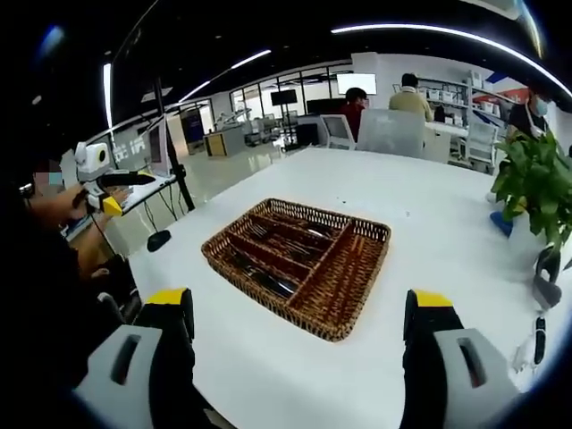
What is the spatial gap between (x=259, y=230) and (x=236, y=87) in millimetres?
7005

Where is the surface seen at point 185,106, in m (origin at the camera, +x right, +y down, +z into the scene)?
(-3.927, -3.612, 5.155)

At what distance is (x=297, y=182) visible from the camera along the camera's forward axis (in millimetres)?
745

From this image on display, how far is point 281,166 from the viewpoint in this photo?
0.95 m

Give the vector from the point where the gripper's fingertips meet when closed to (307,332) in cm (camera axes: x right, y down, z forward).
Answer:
(0.8, 14.2, 12.3)

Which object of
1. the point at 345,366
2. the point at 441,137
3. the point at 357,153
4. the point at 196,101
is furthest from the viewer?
the point at 196,101

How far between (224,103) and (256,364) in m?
7.36

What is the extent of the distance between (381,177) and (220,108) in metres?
6.91

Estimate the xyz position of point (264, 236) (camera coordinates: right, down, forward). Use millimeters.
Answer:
(-80, 71, 467)

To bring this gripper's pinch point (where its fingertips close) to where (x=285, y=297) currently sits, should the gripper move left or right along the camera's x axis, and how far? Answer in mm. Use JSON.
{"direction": "left", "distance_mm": 30}

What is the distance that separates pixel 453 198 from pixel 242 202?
773 mm

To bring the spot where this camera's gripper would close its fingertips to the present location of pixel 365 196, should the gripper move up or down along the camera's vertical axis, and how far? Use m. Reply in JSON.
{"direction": "up", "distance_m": 0.095}

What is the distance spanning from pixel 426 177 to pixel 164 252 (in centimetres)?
101.8

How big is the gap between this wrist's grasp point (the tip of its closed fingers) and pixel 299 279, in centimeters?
22.8

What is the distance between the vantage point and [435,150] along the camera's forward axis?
2.04 m

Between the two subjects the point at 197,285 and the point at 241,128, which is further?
the point at 241,128

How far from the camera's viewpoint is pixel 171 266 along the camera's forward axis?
41.1 cm

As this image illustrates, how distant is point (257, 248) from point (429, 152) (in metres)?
2.74

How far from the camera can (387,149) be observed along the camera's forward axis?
1068mm

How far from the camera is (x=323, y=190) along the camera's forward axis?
2.152 feet

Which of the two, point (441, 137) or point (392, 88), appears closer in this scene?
point (441, 137)

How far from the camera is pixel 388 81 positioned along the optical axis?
11.444 ft

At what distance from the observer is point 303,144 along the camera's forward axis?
4645mm

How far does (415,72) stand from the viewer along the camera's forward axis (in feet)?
9.70

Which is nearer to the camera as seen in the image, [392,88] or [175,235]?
[175,235]

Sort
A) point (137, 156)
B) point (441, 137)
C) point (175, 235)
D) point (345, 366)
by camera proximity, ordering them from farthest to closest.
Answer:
point (137, 156) → point (441, 137) → point (175, 235) → point (345, 366)

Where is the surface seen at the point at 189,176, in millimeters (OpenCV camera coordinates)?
(-2577, -772, 4032)
